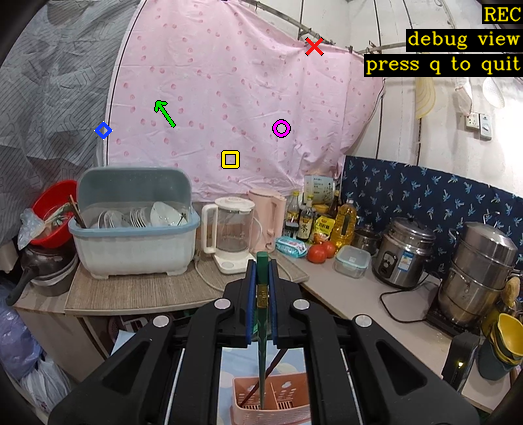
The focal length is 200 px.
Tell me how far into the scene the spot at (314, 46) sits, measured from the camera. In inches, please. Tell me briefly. 32.2 inches or so.
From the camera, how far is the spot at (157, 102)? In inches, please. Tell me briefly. Depth: 22.8 inches.
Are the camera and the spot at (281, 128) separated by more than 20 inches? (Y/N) Y
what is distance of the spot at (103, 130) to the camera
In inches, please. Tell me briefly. Estimated at 19.9 inches.
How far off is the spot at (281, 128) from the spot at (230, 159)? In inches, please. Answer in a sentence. They're about 11.8 inches apart.
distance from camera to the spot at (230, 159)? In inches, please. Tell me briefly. Looks like 32.2 inches.
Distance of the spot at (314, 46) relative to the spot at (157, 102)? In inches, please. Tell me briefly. approx 35.3 inches
